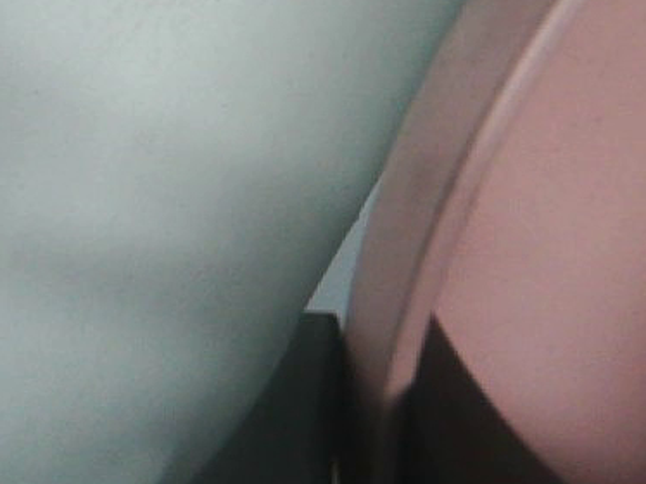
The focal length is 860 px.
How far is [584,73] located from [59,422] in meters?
0.141

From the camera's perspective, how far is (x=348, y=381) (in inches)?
4.07

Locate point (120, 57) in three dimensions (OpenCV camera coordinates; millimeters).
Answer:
(-40, -37, 171)

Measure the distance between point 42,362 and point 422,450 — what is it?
0.415ft

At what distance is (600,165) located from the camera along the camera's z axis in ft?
0.406

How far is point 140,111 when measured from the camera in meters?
0.177

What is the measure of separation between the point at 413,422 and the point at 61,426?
0.129 metres

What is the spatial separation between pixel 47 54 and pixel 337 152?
70mm

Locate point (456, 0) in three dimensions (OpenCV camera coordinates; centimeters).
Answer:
(3.2, -5.8, 20.1)

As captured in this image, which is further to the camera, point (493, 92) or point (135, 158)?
point (135, 158)

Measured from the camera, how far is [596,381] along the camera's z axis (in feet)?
0.451

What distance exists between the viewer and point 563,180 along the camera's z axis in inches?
4.79

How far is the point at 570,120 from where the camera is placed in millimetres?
118

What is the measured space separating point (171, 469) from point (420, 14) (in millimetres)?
125

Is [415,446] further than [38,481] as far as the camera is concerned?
No

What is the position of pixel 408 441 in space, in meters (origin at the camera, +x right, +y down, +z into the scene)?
(0.009, 0.021, 0.092)

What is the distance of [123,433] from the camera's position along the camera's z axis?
0.208m

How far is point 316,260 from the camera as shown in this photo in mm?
214

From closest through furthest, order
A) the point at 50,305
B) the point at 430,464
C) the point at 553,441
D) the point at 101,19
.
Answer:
1. the point at 430,464
2. the point at 553,441
3. the point at 101,19
4. the point at 50,305

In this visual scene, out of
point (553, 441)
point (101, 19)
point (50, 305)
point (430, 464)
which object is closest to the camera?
point (430, 464)

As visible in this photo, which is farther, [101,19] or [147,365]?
[147,365]

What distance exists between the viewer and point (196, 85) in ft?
0.592

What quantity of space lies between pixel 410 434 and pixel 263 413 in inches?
0.60
